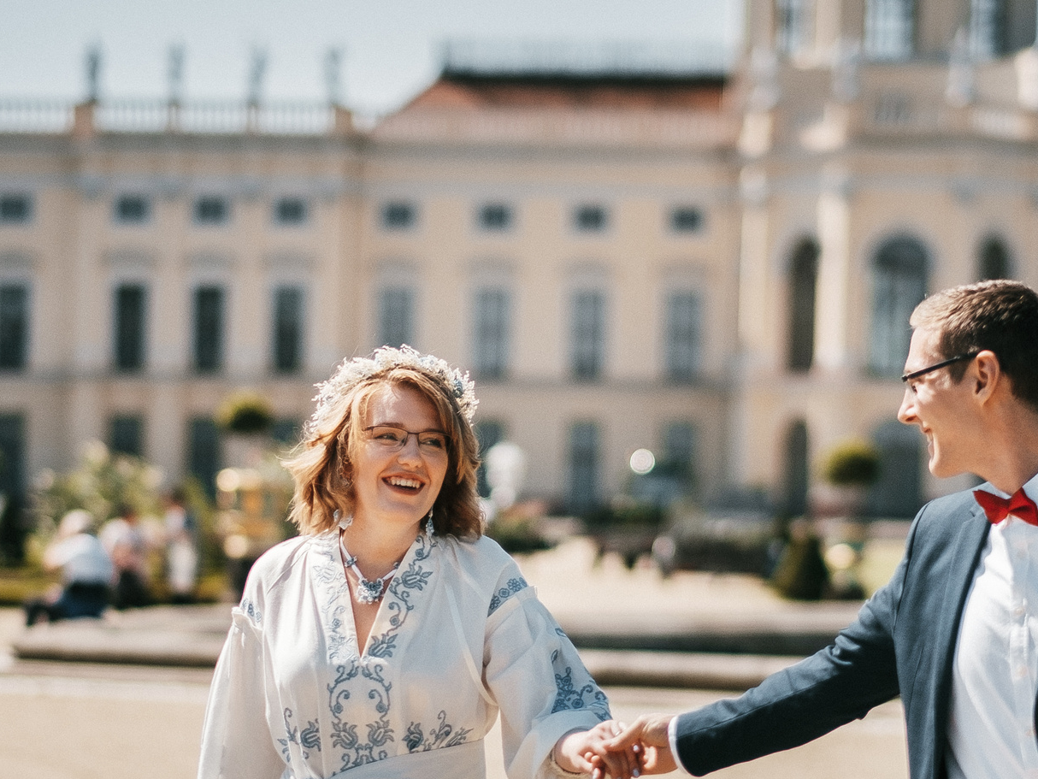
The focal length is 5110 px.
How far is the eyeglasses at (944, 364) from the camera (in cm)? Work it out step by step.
Endpoints: (899, 380), (977, 353)
True span ≈ 11.0 cm
Span in the image = sqrt((977 - 899)^2 + (380 - 353)^2) = 83 px
Distance = focal length * true span / span in the image = 5110 * 11.0 / 83 = 677.2 cm
